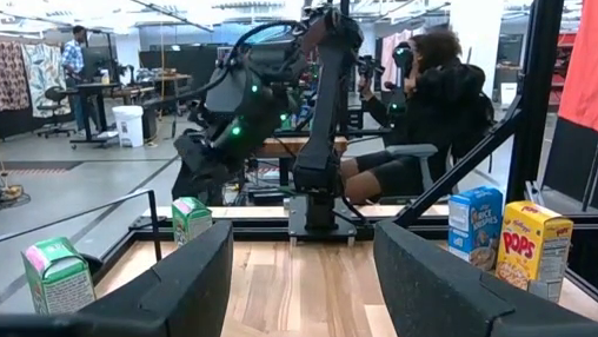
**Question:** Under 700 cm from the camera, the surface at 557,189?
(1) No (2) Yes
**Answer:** 2

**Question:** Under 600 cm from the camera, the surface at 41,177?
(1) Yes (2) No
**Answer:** 1

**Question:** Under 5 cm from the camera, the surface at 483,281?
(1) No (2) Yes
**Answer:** 1

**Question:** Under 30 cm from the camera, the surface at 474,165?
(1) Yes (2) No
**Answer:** 2

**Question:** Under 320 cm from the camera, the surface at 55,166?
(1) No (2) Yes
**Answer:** 1

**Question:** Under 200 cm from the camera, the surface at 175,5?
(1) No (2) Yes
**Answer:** 1

